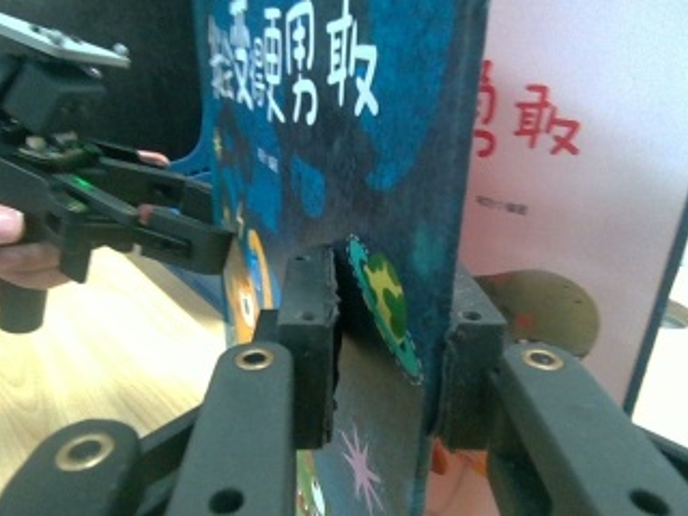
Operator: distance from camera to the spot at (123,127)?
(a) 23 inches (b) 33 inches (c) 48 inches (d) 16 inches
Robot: (c) 48 inches
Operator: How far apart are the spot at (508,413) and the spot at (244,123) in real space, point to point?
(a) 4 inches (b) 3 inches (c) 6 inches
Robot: (c) 6 inches
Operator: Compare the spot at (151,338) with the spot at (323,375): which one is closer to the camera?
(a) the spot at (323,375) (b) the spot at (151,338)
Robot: (a) the spot at (323,375)
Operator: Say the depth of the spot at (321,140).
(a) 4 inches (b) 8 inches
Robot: (a) 4 inches
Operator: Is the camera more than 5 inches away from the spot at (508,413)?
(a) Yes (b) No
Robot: (b) No
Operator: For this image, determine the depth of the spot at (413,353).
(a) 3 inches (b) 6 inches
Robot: (a) 3 inches
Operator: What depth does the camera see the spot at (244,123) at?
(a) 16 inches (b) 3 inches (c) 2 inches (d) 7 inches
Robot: (d) 7 inches
